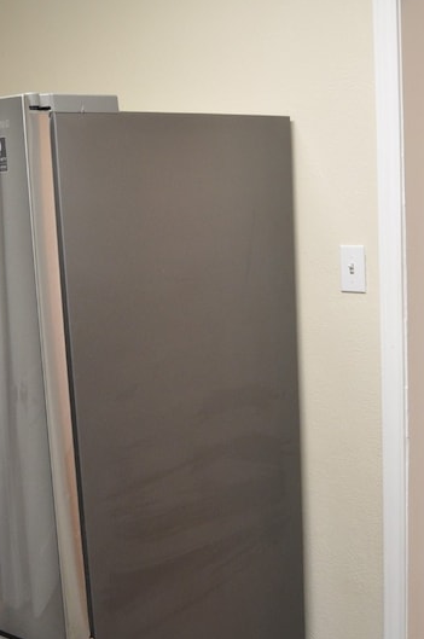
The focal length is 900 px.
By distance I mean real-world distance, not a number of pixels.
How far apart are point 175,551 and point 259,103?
3.76 feet

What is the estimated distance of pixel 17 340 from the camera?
1.79 metres

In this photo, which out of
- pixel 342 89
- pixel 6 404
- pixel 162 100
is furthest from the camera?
pixel 162 100

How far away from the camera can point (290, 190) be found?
90.0 inches

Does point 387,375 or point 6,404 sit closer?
point 6,404

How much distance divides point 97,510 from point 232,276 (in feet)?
2.09

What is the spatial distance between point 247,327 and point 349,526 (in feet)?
2.02

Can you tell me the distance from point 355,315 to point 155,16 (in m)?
1.03

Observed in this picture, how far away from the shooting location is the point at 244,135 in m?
2.12

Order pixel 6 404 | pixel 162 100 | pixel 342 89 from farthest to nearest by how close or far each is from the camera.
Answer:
pixel 162 100 > pixel 342 89 > pixel 6 404

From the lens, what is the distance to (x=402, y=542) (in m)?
2.24

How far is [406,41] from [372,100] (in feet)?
0.49

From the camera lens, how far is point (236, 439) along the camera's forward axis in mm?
2180

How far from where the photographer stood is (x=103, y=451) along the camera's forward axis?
1.86 m

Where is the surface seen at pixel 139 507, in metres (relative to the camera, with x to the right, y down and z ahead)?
(-0.16, 0.41, 1.95)

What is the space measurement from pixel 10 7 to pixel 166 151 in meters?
1.33

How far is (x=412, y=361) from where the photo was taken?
220 centimetres

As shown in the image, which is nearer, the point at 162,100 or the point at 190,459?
the point at 190,459

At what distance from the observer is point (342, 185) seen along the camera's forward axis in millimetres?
2217

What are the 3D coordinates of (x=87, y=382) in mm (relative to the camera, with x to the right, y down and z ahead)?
(-250, 127, 1811)

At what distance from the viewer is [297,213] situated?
2.31 meters

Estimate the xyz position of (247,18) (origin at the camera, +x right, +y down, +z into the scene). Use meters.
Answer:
(0.09, -0.77, 2.32)

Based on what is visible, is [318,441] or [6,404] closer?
[6,404]
